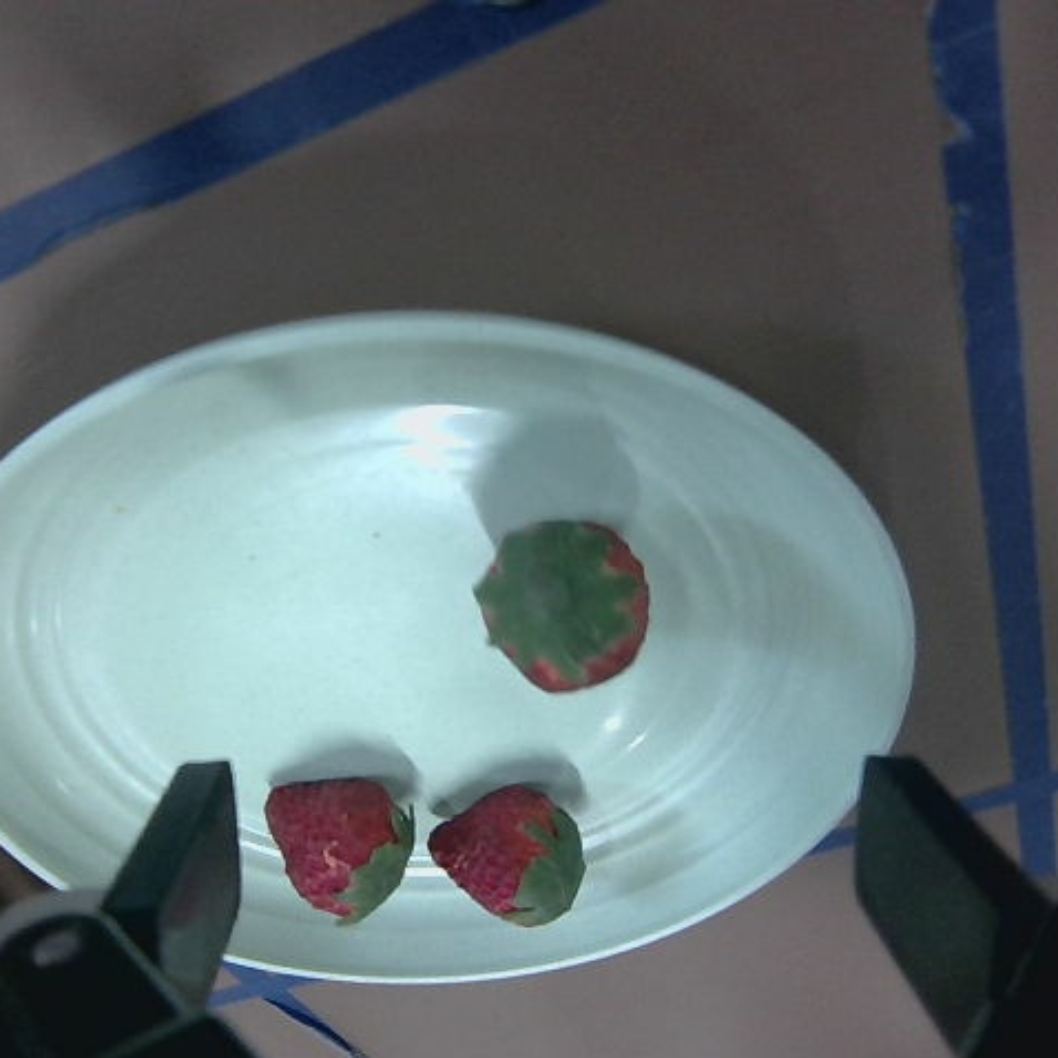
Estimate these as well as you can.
Would the strawberry at x=344, y=835 appear on the right or left if this photo were shown mirrored?
Right
Is a small leftward camera yaw a good way to centre the plate at x=224, y=563?
Yes
